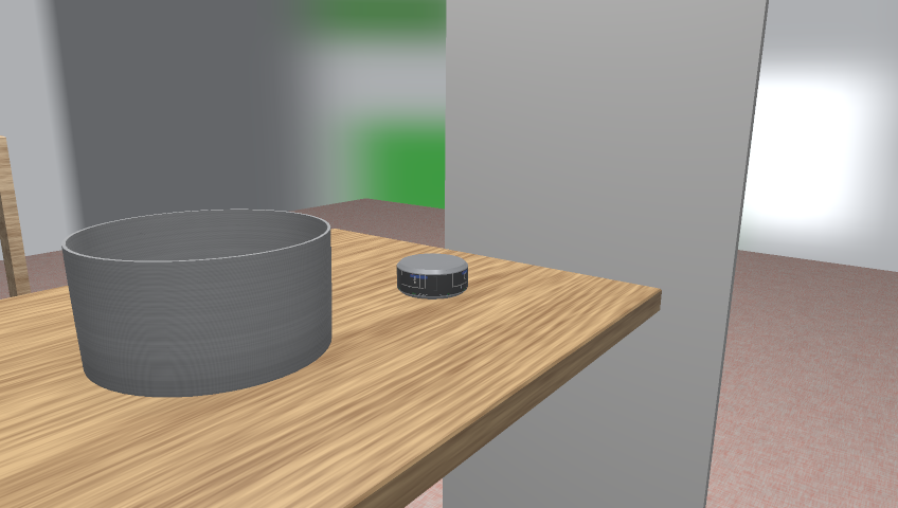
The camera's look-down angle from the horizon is 14 deg.
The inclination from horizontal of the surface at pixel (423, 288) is 90 deg.
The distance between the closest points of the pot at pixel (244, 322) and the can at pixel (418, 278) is 11 cm.
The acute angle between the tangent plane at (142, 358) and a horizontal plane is 88 deg.
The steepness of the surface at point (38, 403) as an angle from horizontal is 0 deg.
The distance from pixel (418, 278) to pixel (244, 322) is 26 cm.
